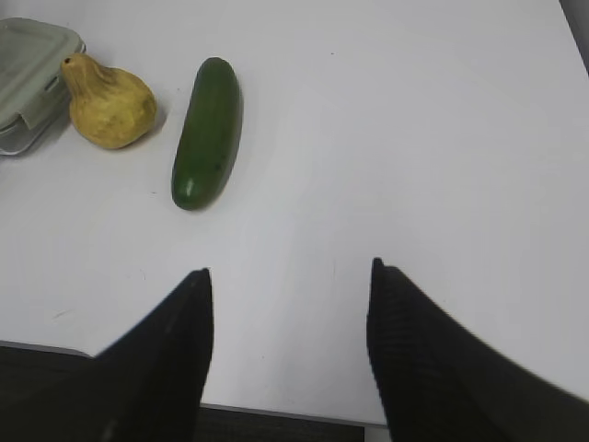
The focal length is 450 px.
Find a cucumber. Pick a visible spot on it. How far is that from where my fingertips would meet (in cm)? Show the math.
Where the fingertips would meet: at (292, 298), depth ≈ 12.1 cm
Cucumber: at (207, 130), depth ≈ 40.2 cm
Forward = object depth - fingertip depth = 40.2 - 12.1 = 28.1 cm
Right of the fingertips ≈ -7.8 cm
Down from the fingertips ≈ -9.1 cm
Total distance = √(forward² + right² + down²) = √(28.1² + (-7.8)² + (-9.1)²) = 30.5 cm
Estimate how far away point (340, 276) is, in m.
0.37
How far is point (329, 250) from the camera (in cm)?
38.2
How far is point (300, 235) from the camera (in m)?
0.39
